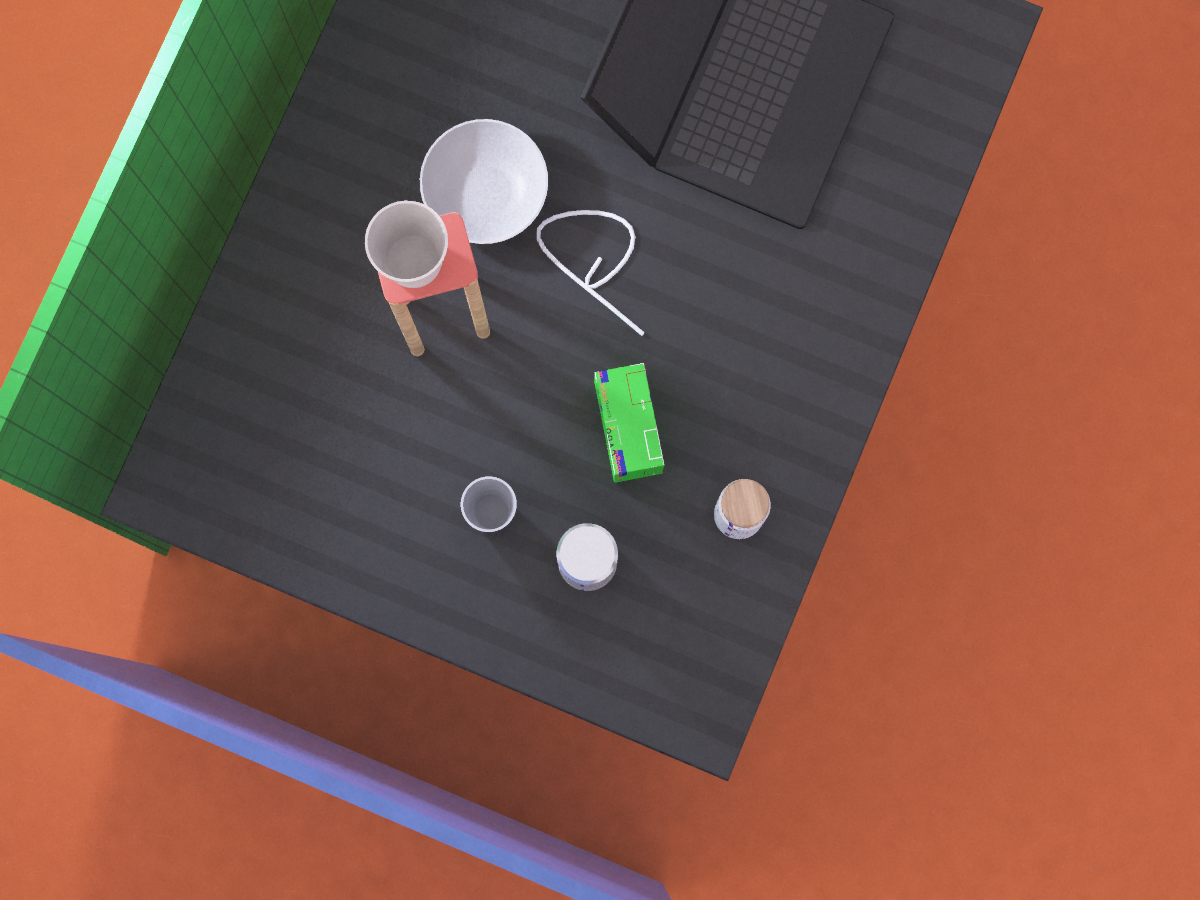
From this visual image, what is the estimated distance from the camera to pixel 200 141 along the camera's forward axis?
8.742ft

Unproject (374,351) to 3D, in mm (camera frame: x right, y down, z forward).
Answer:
(-287, -125, 2695)

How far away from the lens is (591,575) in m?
2.544

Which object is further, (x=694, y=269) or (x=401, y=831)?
(x=401, y=831)

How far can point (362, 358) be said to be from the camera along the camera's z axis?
8.839ft

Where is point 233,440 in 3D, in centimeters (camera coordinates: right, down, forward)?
(-46.4, -1.2, 267.8)

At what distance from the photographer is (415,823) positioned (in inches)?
96.66

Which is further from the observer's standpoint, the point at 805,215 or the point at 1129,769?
the point at 1129,769

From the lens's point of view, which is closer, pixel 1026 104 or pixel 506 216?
pixel 506 216

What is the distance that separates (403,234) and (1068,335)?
1.443m

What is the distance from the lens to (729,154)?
107.09 inches

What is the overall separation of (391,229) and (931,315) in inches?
52.49

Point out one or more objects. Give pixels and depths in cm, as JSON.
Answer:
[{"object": "cup", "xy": [488, 504], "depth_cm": 266.3}]

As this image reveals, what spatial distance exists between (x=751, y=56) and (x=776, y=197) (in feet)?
0.622

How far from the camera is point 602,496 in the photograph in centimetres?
266.9

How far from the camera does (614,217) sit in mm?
2716

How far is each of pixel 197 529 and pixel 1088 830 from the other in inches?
59.84

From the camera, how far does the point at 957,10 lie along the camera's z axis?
2762mm
